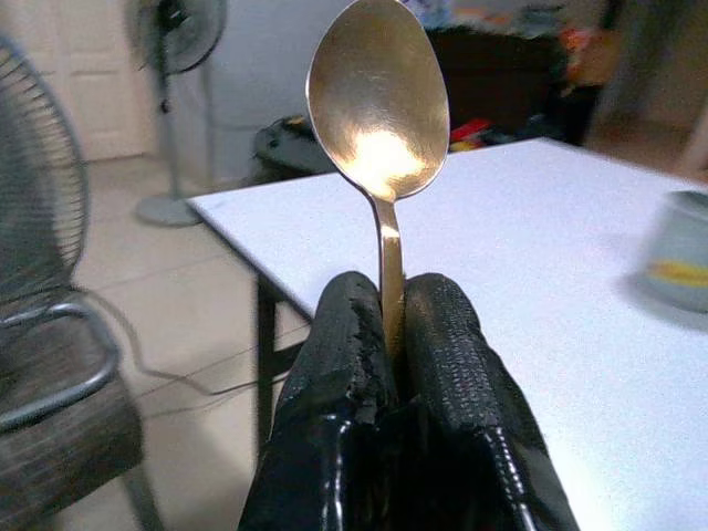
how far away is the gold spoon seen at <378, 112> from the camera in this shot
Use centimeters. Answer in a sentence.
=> The gold spoon seen at <378, 112> appears at a camera distance of 12.1 centimeters.
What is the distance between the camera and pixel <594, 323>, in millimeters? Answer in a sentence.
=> The camera is separated from pixel <594, 323> by 350 millimeters.
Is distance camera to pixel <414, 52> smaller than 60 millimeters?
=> No.
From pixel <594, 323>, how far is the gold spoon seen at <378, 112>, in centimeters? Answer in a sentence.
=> The estimated distance from the gold spoon seen at <378, 112> to pixel <594, 323> is 30.6 centimeters.
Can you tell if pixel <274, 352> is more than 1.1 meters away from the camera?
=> No.
